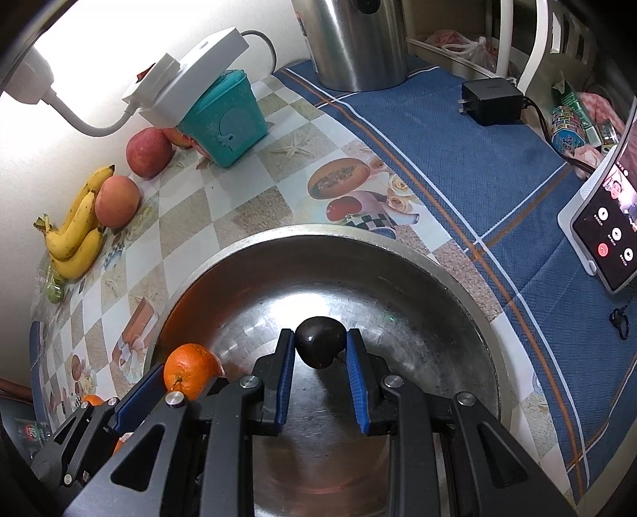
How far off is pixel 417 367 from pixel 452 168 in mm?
160

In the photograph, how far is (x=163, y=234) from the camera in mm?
221

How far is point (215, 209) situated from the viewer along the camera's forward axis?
21.2cm

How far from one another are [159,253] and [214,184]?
92 millimetres

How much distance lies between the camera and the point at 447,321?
0.382 feet

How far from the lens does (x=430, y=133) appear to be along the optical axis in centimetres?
18.6

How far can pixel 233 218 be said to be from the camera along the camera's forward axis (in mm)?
202

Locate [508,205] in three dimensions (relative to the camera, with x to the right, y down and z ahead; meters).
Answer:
(0.154, -0.055, 0.146)

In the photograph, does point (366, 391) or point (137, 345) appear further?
point (137, 345)

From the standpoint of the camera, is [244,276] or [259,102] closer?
[244,276]

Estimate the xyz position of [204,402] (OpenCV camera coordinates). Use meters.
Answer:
(-0.039, 0.045, 0.070)

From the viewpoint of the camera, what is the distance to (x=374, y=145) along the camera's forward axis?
0.637 ft

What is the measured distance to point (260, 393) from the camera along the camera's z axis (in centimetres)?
7.6

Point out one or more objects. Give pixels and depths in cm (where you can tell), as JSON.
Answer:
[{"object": "charger", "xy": [491, 99], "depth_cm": 14.7}, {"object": "wide steel basin", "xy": [398, 254], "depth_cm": 12.3}, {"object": "phone", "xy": [605, 234]}, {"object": "blue woven cloth", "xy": [458, 151], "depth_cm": 17.3}]

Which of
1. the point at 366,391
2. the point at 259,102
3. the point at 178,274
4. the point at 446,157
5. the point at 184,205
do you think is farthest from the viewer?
the point at 259,102

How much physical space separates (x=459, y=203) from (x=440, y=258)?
5.1 cm

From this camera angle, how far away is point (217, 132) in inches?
7.49

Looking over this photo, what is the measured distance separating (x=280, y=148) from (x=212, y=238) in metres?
0.112
